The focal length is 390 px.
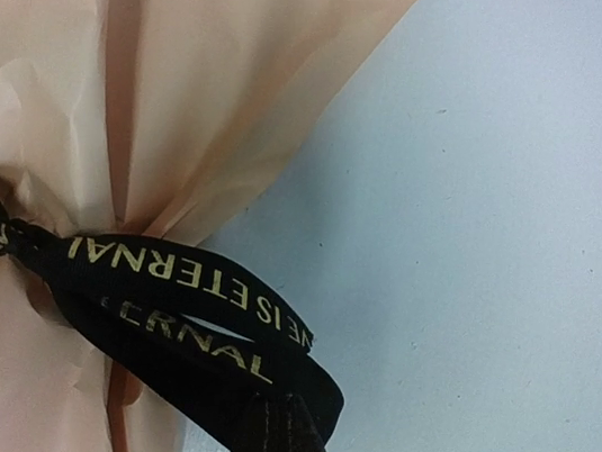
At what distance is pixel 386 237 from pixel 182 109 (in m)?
0.110

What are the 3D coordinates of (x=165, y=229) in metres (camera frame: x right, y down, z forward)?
(-0.055, 0.002, 0.151)

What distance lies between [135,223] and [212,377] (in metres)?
0.078

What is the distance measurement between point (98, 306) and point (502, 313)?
0.607 feet

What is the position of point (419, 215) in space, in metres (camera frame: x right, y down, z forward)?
(0.059, -0.005, 0.189)

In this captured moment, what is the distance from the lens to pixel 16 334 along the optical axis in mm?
113

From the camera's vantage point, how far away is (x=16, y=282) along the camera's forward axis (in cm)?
11.7

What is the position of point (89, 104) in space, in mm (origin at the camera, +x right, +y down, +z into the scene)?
(-71, -41, 113)

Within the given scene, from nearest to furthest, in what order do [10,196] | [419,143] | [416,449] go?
[10,196] → [416,449] → [419,143]

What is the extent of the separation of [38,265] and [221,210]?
0.082m

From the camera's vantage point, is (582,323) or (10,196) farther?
(582,323)

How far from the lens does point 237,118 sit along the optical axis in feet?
0.519

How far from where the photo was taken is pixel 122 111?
0.134 m

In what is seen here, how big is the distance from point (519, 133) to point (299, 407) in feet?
0.672

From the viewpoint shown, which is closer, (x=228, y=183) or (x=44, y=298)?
(x=44, y=298)

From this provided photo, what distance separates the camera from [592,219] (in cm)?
19.9

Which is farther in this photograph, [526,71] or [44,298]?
[526,71]

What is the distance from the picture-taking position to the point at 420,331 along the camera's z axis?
177 millimetres

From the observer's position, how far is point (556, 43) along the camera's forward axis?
0.229 meters

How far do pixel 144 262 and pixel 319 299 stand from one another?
8.9 cm

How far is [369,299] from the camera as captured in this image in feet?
0.584

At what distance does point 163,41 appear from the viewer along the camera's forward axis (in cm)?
13.6

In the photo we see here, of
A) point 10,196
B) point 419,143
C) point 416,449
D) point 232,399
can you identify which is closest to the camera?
point 232,399
